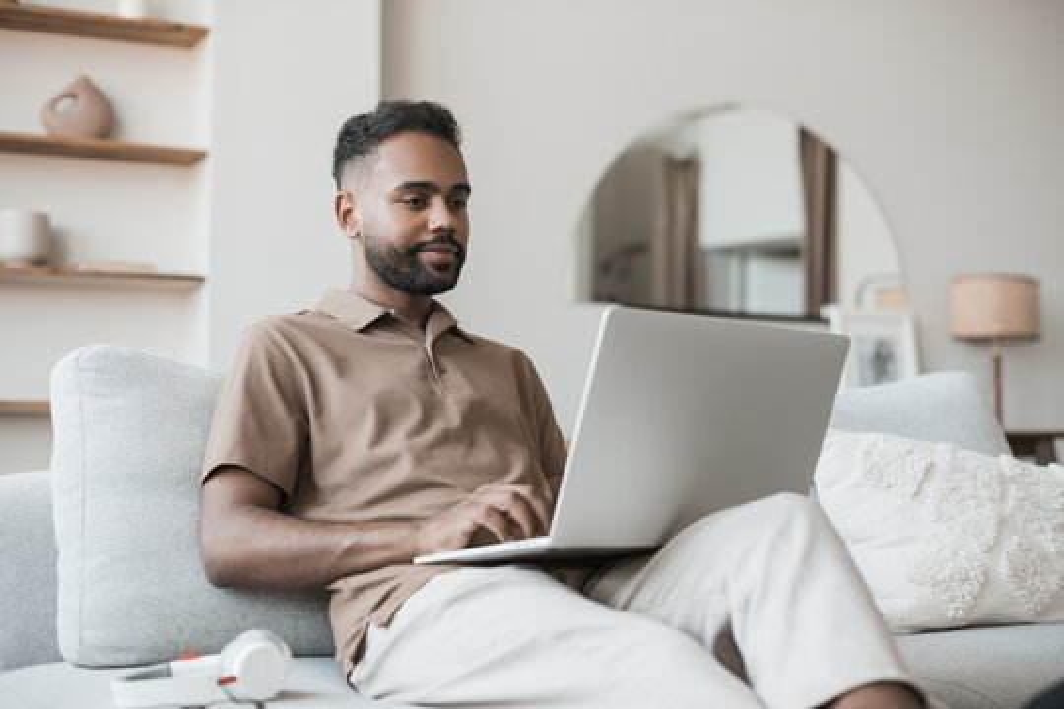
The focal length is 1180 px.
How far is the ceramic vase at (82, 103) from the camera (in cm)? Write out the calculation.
Opposite edges: (40, 114), (115, 114)
Real size ≈ 22.3 cm
Size in pixels = 115 − 40 = 75 px
Depth = focal length × real size / size in pixels = 1180 × 22.3 / 75 = 350.9 cm
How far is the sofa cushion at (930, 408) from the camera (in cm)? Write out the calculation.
Opposite edges: (829, 422), (1010, 451)
Real size ≈ 37.9 cm
Size in pixels = √((1010 − 829)² + (451 − 422)²) = 183 px
Depth = focal length × real size / size in pixels = 1180 × 37.9 / 183 = 244.4 cm
